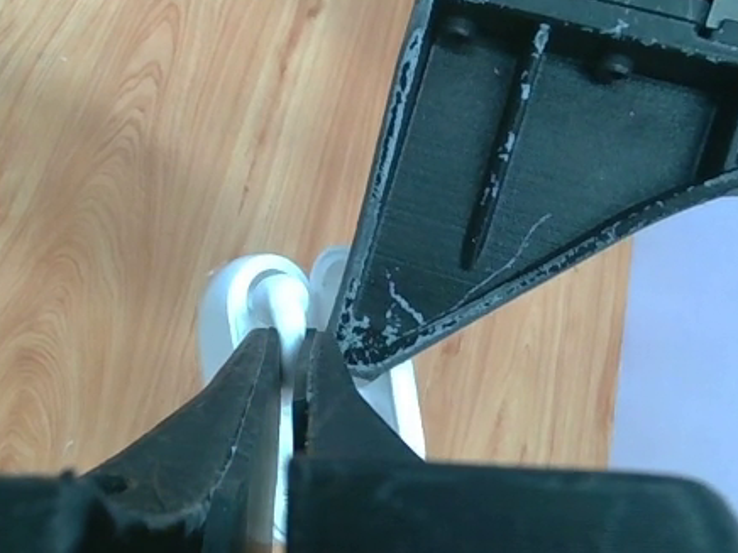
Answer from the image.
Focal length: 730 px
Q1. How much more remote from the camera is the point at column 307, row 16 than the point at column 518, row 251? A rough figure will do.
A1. Just about 0.36 m.

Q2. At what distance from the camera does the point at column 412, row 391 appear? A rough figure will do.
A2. It's roughly 0.16 m from the lens.

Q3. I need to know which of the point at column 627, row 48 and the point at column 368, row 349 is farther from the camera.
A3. The point at column 368, row 349 is further.

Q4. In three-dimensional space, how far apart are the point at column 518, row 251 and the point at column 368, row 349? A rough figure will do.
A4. Roughly 0.04 m.

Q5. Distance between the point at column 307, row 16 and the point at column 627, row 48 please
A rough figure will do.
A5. approx 0.41 m

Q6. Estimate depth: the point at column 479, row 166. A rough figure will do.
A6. That's 0.15 m.

